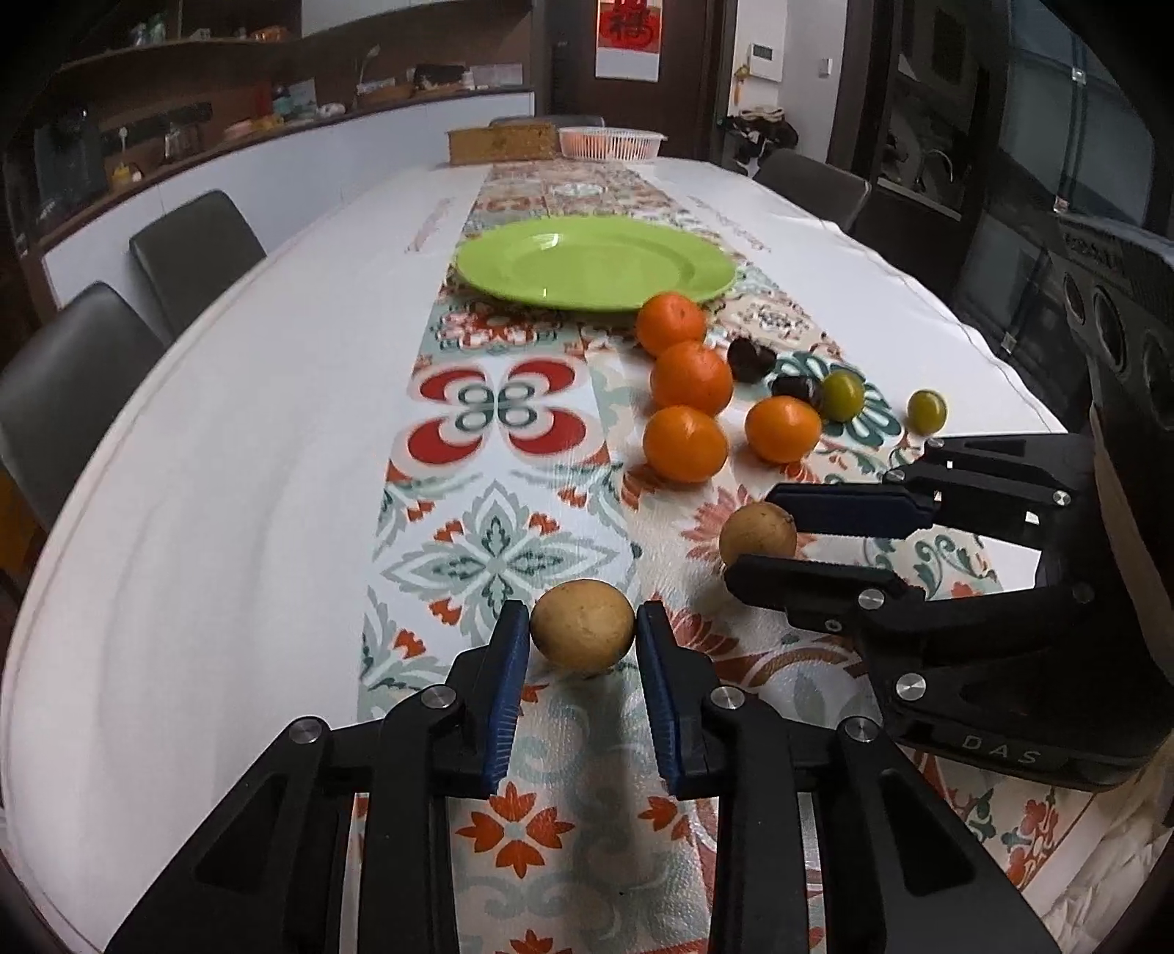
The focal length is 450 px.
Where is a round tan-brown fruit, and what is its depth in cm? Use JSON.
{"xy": [582, 624], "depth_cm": 11.3}
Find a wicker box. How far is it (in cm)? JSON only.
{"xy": [501, 144], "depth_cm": 78.9}
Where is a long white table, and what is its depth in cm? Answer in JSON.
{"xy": [221, 441], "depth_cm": 20.2}
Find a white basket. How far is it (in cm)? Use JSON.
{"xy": [611, 141], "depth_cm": 79.2}
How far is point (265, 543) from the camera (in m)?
0.160
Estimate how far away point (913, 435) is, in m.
0.219
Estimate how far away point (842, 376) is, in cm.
20.8
